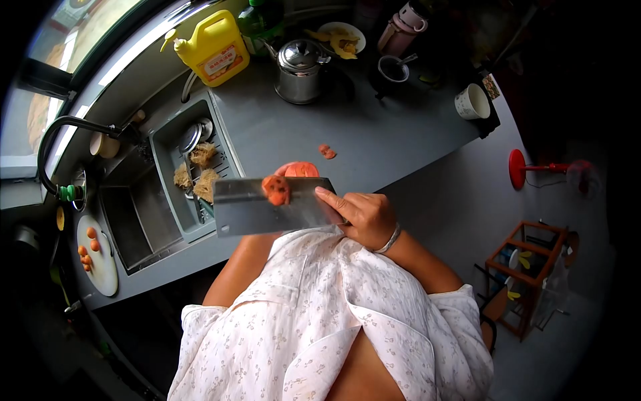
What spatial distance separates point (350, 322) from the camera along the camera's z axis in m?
0.184

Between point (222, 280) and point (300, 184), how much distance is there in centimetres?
22.8

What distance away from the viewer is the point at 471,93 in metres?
0.429

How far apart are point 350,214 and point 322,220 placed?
42 millimetres

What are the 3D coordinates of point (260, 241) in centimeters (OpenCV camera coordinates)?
(-9.5, 8.2, 37.1)

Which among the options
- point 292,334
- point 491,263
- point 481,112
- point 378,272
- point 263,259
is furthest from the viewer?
point 491,263

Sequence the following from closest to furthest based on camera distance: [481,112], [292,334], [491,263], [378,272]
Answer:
[292,334] → [378,272] → [481,112] → [491,263]

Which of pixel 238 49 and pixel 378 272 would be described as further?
pixel 238 49

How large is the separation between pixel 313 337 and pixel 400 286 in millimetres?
135

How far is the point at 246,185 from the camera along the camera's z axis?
0.276 meters

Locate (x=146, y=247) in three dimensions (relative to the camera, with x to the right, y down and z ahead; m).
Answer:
(-0.698, 0.210, 0.643)

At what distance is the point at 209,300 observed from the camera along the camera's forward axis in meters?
0.318

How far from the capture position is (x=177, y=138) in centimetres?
56.4

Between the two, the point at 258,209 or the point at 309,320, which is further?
the point at 258,209

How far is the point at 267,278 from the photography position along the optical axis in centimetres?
23.7

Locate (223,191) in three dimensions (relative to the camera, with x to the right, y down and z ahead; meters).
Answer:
(-0.117, -0.008, 0.257)

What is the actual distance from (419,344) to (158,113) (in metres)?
0.853

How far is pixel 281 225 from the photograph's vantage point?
0.266 m

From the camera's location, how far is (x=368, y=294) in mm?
221

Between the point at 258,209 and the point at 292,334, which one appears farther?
the point at 258,209

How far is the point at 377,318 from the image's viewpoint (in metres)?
0.172

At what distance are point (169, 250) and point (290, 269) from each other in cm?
50.3

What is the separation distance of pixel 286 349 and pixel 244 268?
21.5cm
